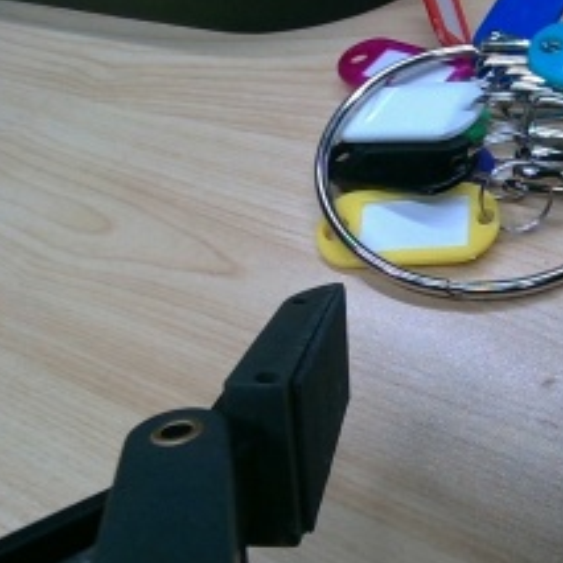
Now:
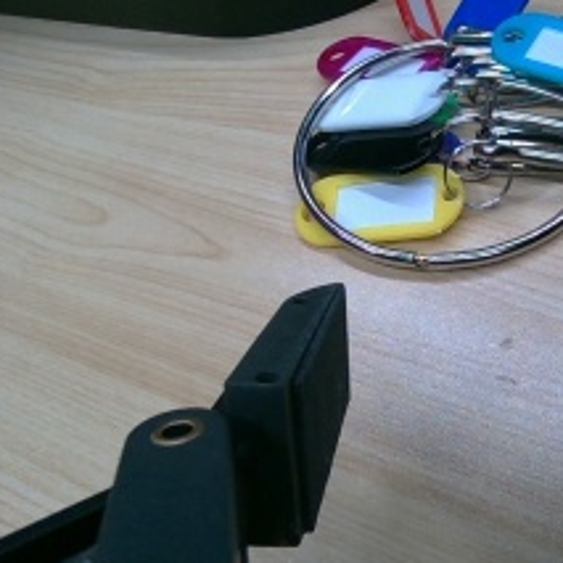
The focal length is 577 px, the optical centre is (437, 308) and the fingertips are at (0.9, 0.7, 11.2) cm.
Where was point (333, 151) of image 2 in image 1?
[356, 164]
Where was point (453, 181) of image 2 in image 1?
[489, 203]
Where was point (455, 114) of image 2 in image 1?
[490, 129]
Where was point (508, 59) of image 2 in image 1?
[545, 70]
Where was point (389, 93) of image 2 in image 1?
[418, 104]
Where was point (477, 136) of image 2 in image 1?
[516, 156]
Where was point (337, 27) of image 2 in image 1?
[356, 26]
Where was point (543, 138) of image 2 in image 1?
out of view
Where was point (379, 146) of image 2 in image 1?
[408, 161]
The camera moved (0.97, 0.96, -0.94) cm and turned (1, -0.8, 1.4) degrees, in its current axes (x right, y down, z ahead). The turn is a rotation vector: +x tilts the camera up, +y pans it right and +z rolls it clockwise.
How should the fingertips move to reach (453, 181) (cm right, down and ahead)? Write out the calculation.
In image 1: (489, 203)
Lens distortion: small
Corrected for the turn = (489, 203) rotated by (-1, 0.8, -1.4) degrees = (495, 212)
Shift in x = 495 - 453 = 42 px
Pixels from centre = 495 - 437 = 58 px
Depth = (focal length * move right - pixels from centre * move ahead) / shift = (577 * 0.97 - 58 * (-0.94)) / 42 = (559.69 - (-54.52)) / 42 = 614.21 / 42 = 14.6 cm
Right of the camera = (x - centre x) * depth / focal length = (453 - 437) * 14.6 / 577 = 0.4 cm
Down from the camera = (y - centre y) * depth / focal length = (181 - 308) * 14.6 / 577 = -3.2 cm
From the fingertips = (right, down, depth) - fingertips = (0.4, -3.2, 14.6) - (0.9, 0.7, 11.2) = (-0.5, -3.9, 3.4) cm
Between the fingers? no
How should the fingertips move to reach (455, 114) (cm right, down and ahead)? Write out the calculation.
In image 1: (490, 129)
Lens distortion: small
Corrected for the turn = (490, 129) rotated by (-1, 0.8, -1.4) degrees = (494, 138)
Shift in x = 494 - 455 = 39 px
Pixels from centre = 494 - 437 = 57 px
Depth = (focal length * move right - pixels from centre * move ahead) / shift = (577 * 0.97 - 57 * (-0.94)) / 39 = (559.69 - (-53.58)) / 39 = 613.27 / 39 = 15.7 cm
Right of the camera = (x - centre x) * depth / focal length = (455 - 437) * 15.7 / 577 = 0.5 cm
Down from the camera = (y - centre y) * depth / focal length = (114 - 308) * 15.7 / 577 = -5.3 cm
From the fingertips = (right, down, depth) - fingertips = (0.5, -5.3, 15.7) - (0.9, 0.7, 11.2) = (-0.4, -6.0, 4.5) cm
Between the fingers? no
